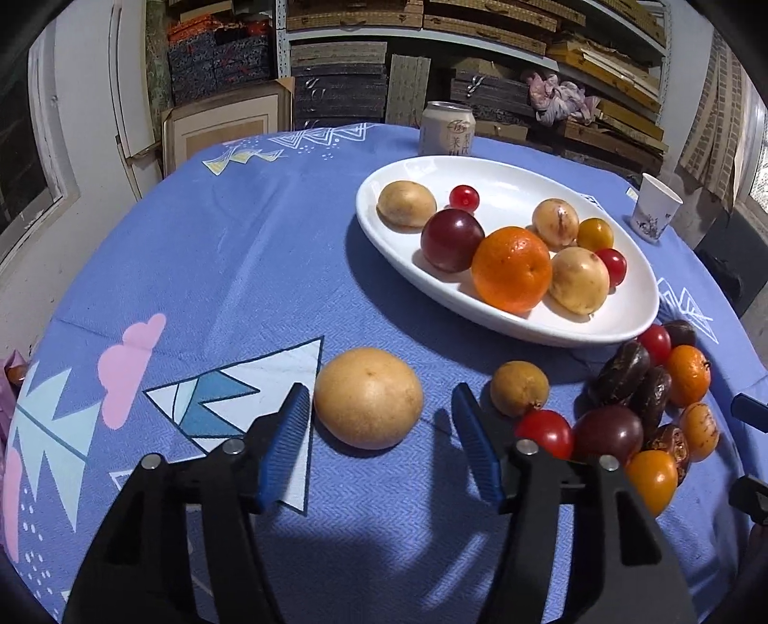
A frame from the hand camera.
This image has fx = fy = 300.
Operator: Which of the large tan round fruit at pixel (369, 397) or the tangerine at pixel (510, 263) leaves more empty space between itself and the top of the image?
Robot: the large tan round fruit
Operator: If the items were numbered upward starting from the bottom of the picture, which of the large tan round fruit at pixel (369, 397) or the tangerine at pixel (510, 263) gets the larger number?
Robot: the tangerine
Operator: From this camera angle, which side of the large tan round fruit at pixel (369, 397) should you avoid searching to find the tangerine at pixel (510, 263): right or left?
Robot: left
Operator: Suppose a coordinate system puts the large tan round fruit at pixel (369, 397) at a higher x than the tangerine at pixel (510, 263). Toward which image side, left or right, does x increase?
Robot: left
